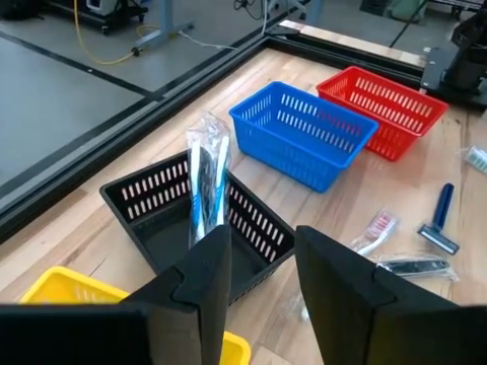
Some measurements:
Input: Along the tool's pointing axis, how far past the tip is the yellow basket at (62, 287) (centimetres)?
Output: 10 cm
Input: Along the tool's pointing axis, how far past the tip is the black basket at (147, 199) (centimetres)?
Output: 21 cm
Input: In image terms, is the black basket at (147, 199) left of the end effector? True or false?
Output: true
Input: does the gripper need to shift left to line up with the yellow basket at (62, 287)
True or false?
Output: true
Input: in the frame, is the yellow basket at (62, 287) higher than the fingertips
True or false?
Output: false
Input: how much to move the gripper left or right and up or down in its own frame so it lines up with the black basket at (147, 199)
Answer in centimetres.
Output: left: 10 cm; down: 7 cm
